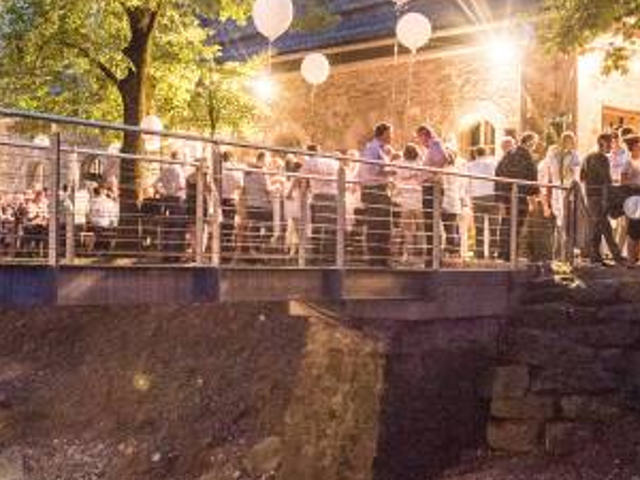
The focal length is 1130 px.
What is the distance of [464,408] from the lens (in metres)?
13.2

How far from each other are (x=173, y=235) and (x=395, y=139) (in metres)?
10.0

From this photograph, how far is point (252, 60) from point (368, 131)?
4248mm

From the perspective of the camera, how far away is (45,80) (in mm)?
18380

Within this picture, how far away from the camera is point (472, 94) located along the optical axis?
2163cm

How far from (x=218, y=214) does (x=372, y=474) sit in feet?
12.9

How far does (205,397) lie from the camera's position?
50.2 ft

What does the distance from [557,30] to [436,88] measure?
902 cm

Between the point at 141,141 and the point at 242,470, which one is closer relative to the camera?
the point at 242,470

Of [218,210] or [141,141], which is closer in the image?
[218,210]

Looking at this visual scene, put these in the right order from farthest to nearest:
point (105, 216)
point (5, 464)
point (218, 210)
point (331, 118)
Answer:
point (331, 118) → point (5, 464) → point (105, 216) → point (218, 210)

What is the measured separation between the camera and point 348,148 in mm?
24137

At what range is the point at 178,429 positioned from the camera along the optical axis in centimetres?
1488

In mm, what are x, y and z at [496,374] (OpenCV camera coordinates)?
(2033, 1550, 13244)

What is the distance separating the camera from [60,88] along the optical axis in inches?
758

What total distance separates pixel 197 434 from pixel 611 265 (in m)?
5.98

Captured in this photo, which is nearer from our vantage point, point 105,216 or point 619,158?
point 105,216

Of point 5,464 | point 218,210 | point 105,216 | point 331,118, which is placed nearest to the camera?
point 218,210

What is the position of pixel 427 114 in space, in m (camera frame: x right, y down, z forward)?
(2.15, -2.52, 22.49)

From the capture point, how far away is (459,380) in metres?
13.3

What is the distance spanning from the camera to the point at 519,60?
20853mm

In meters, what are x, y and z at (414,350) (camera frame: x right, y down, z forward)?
(1.06, 1.24, 12.83)

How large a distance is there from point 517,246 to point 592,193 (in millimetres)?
1249
